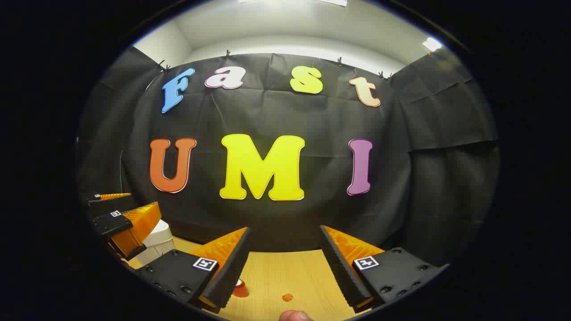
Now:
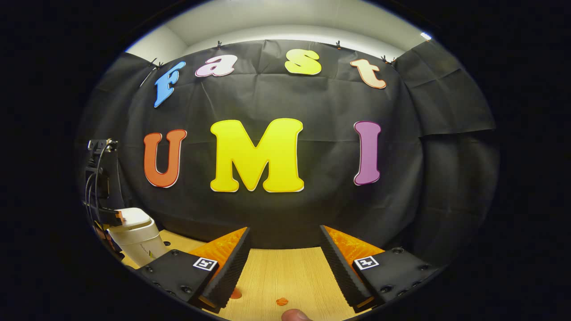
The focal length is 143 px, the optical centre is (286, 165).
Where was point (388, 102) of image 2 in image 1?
[381, 120]
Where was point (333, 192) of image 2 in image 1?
[329, 201]
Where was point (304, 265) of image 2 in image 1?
[304, 266]
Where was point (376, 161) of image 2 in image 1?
[367, 174]
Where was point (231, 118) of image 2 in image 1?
[240, 132]
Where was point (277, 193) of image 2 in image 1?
[280, 201]
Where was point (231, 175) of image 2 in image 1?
[240, 184]
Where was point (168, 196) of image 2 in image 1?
[173, 200]
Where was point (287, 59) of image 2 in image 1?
[292, 77]
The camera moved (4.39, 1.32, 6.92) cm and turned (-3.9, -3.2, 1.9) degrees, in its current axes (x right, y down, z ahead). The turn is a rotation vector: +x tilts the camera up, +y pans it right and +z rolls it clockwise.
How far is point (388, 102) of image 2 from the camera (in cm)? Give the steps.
Match in image 1: (381, 120)
Lens distortion: too large to triangulate
Depth by eye ≈ 54.0 cm
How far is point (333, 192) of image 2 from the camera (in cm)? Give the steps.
Match in image 1: (329, 201)
Lens distortion: too large to triangulate
Depth by eye ≈ 51.1 cm
